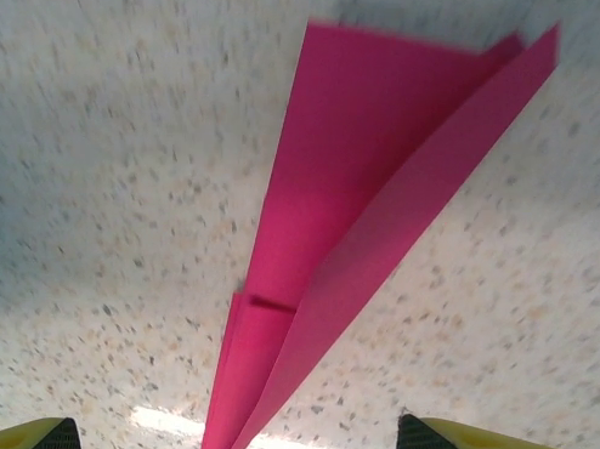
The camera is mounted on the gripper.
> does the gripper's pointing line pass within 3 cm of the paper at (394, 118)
No.
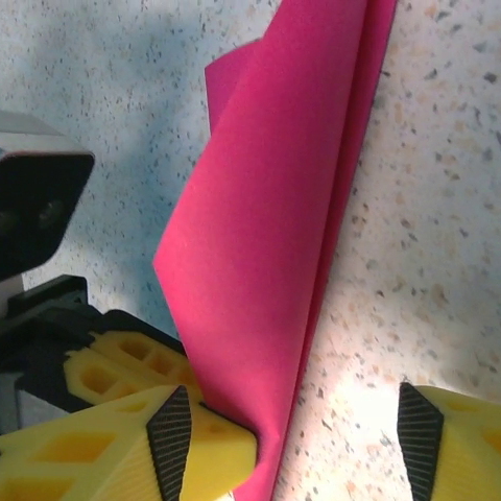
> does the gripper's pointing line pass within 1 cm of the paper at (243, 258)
No.
